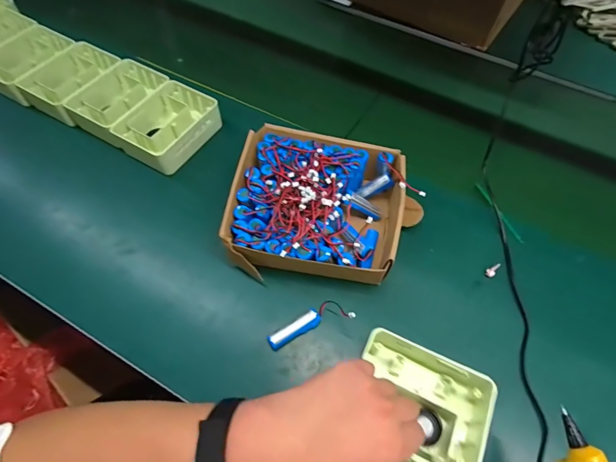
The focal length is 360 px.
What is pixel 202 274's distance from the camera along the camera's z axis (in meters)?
0.498

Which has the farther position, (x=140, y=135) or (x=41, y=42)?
(x=41, y=42)

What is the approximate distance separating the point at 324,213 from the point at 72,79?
527 mm

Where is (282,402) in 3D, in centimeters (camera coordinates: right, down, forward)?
(-2.1, 14.1, 30.1)

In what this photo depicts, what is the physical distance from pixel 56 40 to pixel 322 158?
0.592 metres

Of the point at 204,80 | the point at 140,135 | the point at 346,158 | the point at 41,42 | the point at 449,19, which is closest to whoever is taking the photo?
the point at 346,158

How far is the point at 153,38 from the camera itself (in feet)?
3.738

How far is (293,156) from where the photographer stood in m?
0.501

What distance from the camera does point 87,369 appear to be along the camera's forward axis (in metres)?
0.875

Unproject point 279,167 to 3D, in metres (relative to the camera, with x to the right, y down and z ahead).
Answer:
(-0.037, -0.086, 0.492)

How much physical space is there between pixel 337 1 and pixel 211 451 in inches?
37.47

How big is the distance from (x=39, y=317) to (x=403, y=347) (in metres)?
0.928

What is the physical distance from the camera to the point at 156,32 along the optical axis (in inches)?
44.84

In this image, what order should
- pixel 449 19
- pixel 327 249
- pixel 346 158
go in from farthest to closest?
pixel 449 19 > pixel 346 158 > pixel 327 249

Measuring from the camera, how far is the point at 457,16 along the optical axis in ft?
2.505

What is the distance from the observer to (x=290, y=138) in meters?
0.524

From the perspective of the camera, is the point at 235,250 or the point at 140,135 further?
the point at 140,135

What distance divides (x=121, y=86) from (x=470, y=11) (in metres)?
0.702

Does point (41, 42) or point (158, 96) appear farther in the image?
point (41, 42)

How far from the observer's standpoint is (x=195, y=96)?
62.7 cm

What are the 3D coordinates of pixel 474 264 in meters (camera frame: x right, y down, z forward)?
(0.232, 0.047, 0.494)

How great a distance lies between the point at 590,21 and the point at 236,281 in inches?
40.38

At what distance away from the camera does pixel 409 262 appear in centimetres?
50.6
